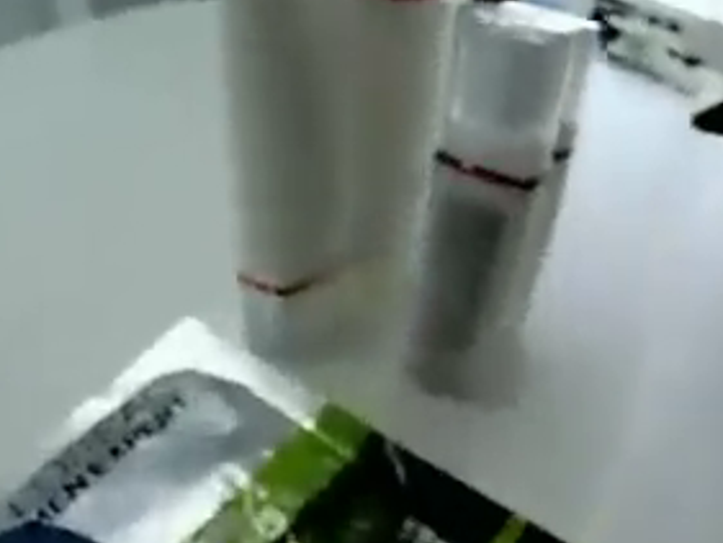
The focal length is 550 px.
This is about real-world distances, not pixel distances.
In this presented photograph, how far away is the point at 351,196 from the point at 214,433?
0.08 m

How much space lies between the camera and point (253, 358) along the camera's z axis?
7.06 inches

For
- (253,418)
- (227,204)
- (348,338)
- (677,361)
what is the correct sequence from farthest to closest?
1. (227,204)
2. (677,361)
3. (348,338)
4. (253,418)

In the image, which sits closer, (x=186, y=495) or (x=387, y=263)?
(x=186, y=495)

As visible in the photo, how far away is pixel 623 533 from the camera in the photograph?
13.9cm

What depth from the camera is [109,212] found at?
0.859 ft

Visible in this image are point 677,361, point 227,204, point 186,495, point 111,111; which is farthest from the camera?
point 111,111

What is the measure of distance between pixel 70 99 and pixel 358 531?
0.47 meters

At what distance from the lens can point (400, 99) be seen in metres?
0.17

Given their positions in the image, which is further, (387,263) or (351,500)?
(387,263)

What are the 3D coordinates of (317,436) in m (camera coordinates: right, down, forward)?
(-0.012, 0.047, 0.153)

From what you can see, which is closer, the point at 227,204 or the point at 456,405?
the point at 456,405

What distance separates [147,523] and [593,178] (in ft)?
1.14

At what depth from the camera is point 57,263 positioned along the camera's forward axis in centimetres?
22.4

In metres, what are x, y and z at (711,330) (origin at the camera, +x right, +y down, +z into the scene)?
(0.176, 0.018, 0.233)

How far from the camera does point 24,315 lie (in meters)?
0.19

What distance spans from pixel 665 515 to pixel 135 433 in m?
0.17

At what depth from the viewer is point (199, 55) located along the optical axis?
1.851 ft

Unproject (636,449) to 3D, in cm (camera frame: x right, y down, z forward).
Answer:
(9.9, 5.6, 16.7)

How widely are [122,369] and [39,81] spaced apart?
1.695 feet

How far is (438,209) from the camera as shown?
0.14 metres

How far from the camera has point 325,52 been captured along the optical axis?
0.420 feet

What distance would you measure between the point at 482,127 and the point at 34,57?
766 millimetres
